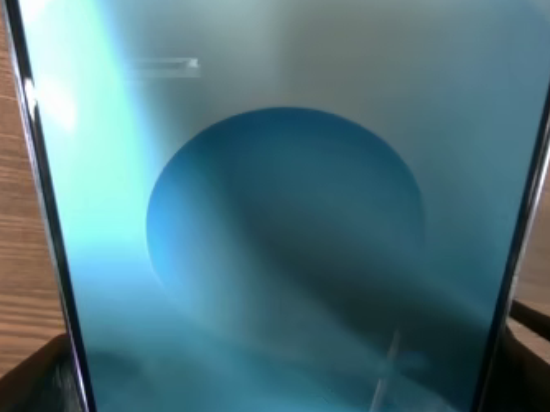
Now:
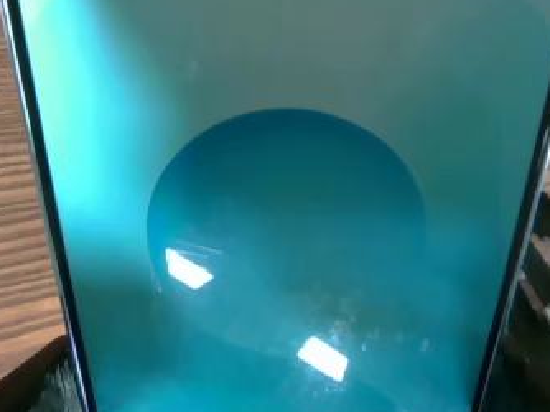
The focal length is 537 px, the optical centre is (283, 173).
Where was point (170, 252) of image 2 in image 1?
moved
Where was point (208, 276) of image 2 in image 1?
moved
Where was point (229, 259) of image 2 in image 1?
moved
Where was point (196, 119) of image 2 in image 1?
moved
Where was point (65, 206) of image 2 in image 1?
moved
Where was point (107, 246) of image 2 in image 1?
moved
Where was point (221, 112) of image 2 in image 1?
moved
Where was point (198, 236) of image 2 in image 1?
moved
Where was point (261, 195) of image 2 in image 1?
moved
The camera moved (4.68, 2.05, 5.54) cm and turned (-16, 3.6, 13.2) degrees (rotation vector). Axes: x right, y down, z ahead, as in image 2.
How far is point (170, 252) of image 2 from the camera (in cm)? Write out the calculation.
Same point in image 1: it moved, so can't triangulate
Estimated depth ~ 8.4 cm
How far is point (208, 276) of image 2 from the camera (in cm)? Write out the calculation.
Same point in image 1: it moved, so can't triangulate
Estimated depth ~ 8.6 cm
